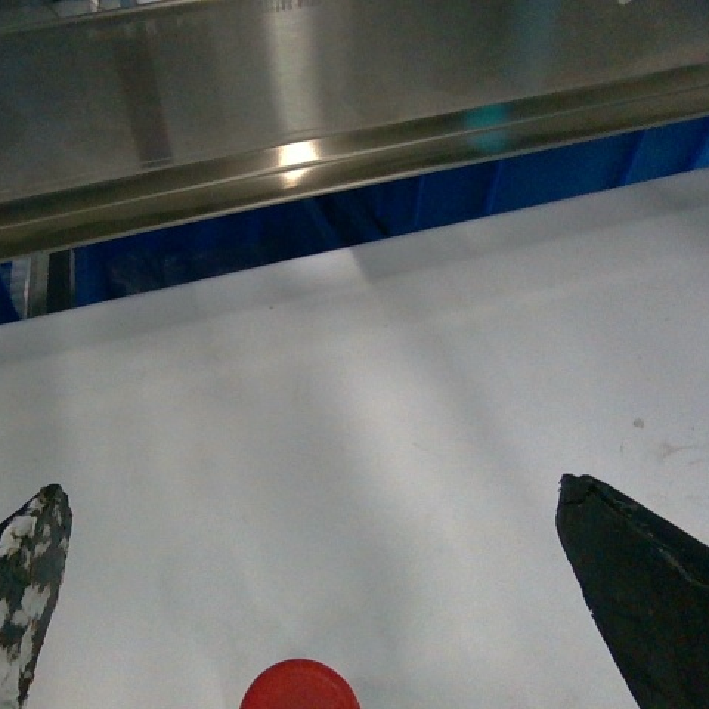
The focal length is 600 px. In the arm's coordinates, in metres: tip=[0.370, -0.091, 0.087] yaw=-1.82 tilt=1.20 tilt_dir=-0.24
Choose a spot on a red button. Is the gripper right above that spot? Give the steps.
Red button: at (294, 683)
Where the gripper would land: (314, 649)
Error right in the image ≈ -0.006 m
Error up in the image ≈ -0.009 m
Image right, in the arm's axes = (cos(yaw), sin(yaw)) = (cos(-1.82), sin(-1.82)) = (-0.247, -0.969)
Image up, in the arm's axes = (-sin(yaw), cos(yaw)) = (0.969, -0.247)
Move = error right × image right + error up × image up = -0.006 × (-0.247, -0.969) + (-0.009) × (0.969, -0.247) = (-0.007, 0.008) m
New position = tip + move = (0.370, -0.091) + (-0.007, 0.008) = (0.363, -0.083) m
Distance to move = √((-0.007)² + 0.008²) = 0.011 m
Lined up (within 0.02 m)? 0.011 < 0.02, so yes
